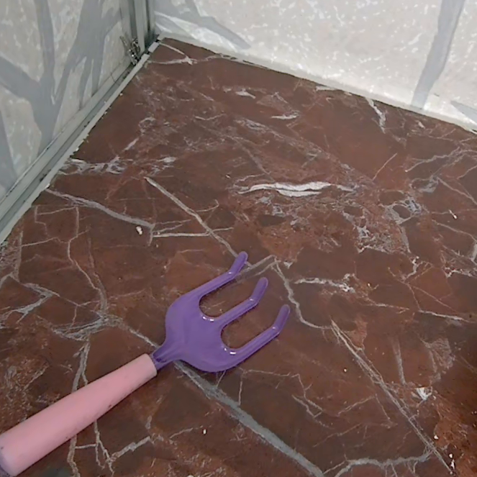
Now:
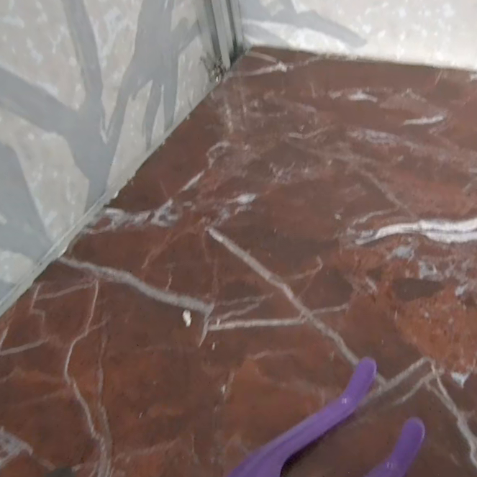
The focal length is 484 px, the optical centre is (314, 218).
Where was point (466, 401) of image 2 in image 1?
[289, 274]
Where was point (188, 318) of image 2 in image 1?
[140, 230]
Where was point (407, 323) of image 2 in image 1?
[264, 238]
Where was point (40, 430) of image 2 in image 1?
[61, 285]
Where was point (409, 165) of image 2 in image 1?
[272, 147]
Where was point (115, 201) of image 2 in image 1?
[77, 154]
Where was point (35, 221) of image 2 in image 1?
[8, 161]
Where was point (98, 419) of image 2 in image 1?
[94, 280]
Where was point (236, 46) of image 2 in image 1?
[149, 31]
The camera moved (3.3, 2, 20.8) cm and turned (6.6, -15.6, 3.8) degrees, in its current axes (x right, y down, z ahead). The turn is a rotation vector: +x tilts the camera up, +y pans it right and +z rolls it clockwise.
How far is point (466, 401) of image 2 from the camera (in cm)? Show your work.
Same point in image 1: (289, 274)
Lens distortion: small, but non-square pixels can throw off triangulation
Depth by eye ≈ 21.2 cm
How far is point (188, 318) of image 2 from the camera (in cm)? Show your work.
Same point in image 1: (140, 230)
Lens distortion: small, but non-square pixels can throw off triangulation
Depth by eye ≈ 25.2 cm
